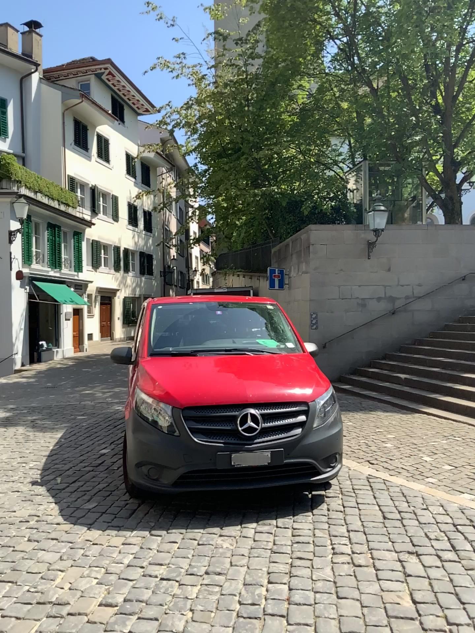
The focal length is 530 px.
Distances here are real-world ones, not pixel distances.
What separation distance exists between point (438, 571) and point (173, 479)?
6.84ft

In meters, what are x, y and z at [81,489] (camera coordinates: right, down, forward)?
(-1.38, 1.53, 4.62)

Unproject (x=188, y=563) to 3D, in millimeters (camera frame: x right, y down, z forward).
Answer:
(-314, 1553, 3281)

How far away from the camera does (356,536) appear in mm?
3621

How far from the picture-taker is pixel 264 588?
297 centimetres

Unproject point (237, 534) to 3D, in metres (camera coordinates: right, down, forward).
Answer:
(-0.01, 1.57, 3.77)

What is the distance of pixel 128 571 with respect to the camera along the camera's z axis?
317 cm

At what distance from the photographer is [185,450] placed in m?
4.08

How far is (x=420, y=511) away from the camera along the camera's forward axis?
407 cm

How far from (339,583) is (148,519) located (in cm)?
167

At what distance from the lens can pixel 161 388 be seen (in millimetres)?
4230

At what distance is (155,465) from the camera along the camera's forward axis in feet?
14.1

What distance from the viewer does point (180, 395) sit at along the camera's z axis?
13.5ft

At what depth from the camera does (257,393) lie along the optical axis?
4.08m
